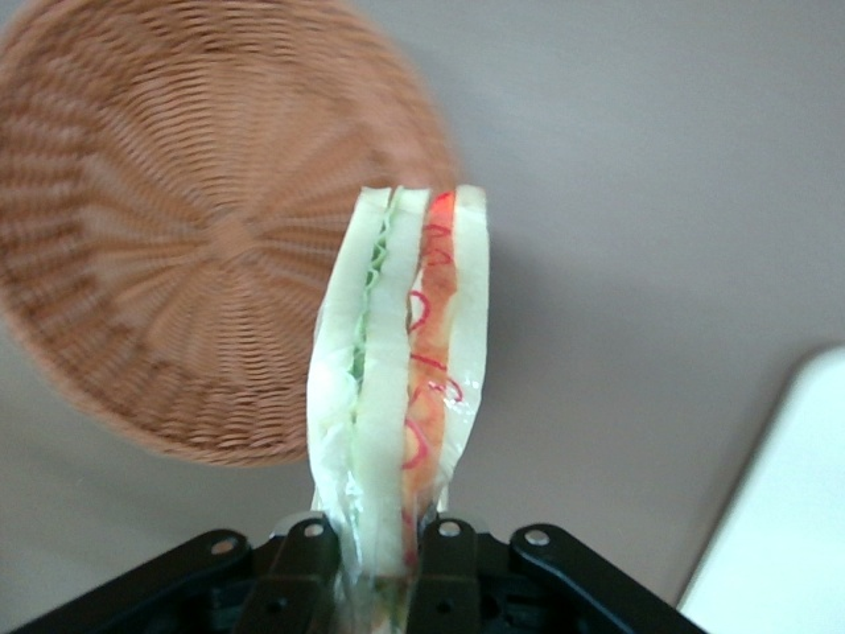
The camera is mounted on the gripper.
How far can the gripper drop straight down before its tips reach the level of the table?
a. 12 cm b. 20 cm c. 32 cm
b
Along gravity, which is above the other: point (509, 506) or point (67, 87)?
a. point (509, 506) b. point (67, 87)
b
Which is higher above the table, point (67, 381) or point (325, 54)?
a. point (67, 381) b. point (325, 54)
a
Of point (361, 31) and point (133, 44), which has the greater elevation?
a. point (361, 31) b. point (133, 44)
a
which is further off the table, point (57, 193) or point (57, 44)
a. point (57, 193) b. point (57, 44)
b
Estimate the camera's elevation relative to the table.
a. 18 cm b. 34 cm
b
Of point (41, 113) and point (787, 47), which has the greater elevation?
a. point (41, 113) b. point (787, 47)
a
